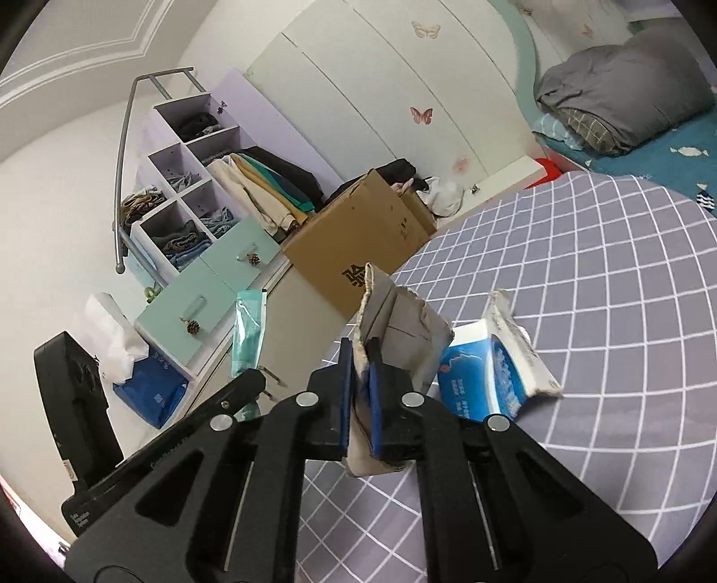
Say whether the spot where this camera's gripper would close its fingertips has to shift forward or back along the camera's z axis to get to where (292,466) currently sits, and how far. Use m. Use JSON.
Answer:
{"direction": "back", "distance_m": 0.077}

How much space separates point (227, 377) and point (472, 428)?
35.41 inches

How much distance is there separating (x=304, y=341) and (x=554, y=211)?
0.989m

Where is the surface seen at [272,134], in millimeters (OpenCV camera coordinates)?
(-534, -865, 1467)

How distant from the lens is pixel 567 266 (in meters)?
0.220

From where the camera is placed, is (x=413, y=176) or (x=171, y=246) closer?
(x=171, y=246)

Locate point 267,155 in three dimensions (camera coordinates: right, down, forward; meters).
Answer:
(-0.534, -0.698, 1.424)

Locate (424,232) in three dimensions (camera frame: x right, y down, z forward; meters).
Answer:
(0.300, -0.204, 1.258)

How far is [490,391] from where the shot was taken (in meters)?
0.182

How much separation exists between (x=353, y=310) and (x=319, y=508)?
3.458 feet

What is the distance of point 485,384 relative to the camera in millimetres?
191

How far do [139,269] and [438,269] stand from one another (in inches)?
49.14

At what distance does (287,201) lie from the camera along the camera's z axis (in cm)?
127.9

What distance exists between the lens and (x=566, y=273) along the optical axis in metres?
0.215

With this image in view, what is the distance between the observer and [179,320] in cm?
81.9

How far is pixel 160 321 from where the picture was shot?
76.2cm

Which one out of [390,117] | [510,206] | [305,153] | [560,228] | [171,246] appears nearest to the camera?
[560,228]

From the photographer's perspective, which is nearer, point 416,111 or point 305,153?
point 416,111

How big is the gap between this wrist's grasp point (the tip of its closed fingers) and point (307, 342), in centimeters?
101.1

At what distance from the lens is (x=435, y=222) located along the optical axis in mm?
1376

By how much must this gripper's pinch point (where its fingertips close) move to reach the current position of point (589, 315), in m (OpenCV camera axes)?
(0.186, -0.005, 0.037)

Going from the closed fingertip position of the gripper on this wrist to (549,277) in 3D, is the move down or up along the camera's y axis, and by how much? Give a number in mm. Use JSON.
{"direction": "up", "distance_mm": 36}

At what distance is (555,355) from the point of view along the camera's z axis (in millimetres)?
170

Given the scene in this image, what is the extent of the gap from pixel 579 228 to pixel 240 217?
4.383 feet

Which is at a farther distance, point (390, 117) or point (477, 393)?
point (390, 117)

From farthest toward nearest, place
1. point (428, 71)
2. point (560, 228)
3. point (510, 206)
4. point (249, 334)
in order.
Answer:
1. point (428, 71)
2. point (510, 206)
3. point (560, 228)
4. point (249, 334)

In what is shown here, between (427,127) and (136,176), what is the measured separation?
1540 millimetres
